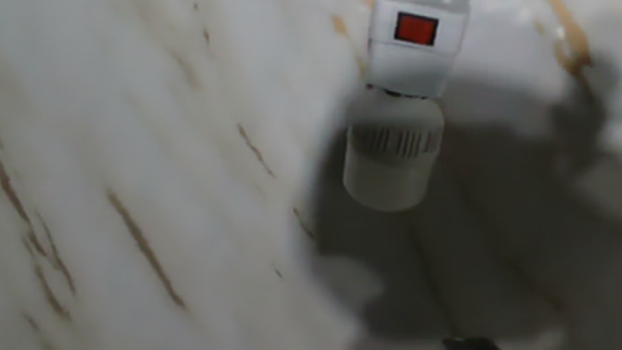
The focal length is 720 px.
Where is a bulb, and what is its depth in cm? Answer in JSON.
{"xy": [396, 123], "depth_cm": 35.7}
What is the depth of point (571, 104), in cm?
40.0
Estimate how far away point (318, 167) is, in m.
0.422
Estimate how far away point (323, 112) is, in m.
0.413
